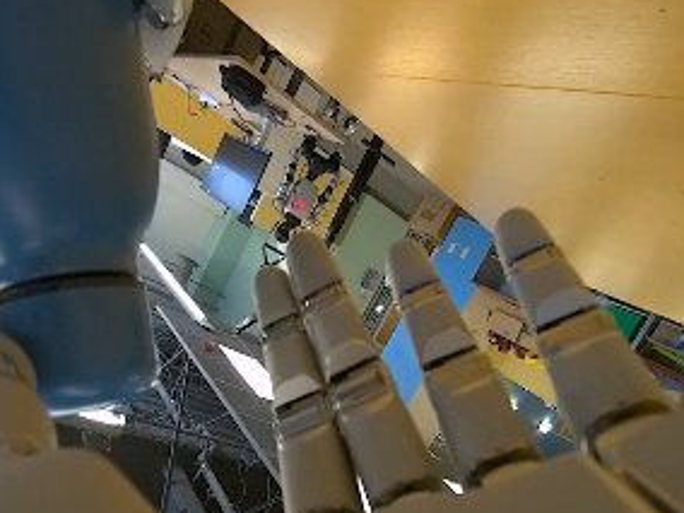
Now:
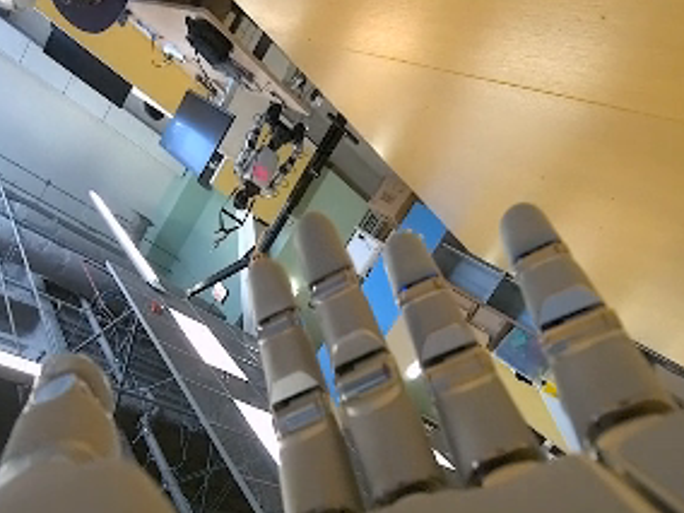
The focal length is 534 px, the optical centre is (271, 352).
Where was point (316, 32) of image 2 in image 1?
[348, 63]
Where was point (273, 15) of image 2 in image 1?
[307, 52]
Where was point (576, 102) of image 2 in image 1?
[633, 98]
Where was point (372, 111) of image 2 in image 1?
[408, 131]
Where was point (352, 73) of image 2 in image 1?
[386, 97]
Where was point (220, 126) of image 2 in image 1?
[257, 164]
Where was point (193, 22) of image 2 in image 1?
[227, 70]
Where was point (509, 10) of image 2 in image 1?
[550, 17]
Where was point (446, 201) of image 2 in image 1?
[494, 211]
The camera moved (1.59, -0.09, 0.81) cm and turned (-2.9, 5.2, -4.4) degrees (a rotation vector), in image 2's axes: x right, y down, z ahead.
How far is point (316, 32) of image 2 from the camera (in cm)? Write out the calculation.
Same point in image 1: (348, 63)
Lens distortion: small, but non-square pixels can throw off triangulation
Depth by eye ~ 88.9 cm
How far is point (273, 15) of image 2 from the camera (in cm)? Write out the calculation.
Same point in image 1: (307, 52)
Lens distortion: small, but non-square pixels can throw off triangulation
Depth by eye ~ 96.9 cm
